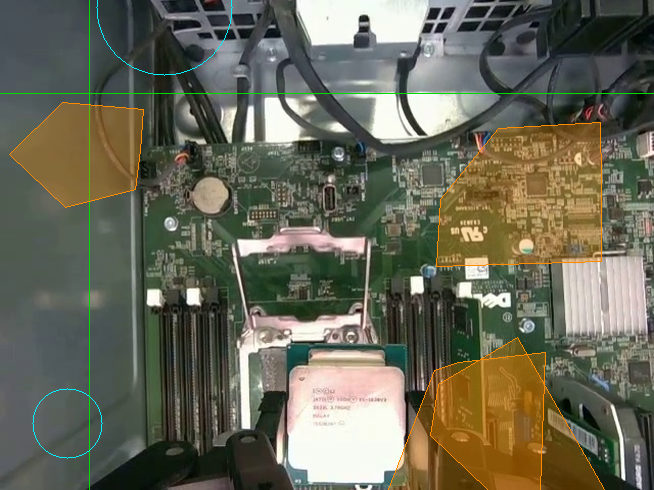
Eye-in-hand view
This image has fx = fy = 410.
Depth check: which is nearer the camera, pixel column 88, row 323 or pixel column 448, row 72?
pixel column 88, row 323
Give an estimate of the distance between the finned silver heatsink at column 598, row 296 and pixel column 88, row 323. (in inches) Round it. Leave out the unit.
10
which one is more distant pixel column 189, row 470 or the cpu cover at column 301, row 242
cpu cover at column 301, row 242
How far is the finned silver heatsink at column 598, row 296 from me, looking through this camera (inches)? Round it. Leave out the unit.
8
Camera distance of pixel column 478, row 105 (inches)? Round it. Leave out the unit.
9
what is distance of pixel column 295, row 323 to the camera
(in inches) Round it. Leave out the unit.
9
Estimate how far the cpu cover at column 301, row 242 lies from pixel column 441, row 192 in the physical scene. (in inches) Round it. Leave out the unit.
3
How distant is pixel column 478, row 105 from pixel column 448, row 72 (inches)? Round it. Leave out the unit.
1
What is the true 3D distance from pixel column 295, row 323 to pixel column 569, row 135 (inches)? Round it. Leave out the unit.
7
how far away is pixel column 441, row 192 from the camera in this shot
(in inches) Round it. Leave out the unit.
9
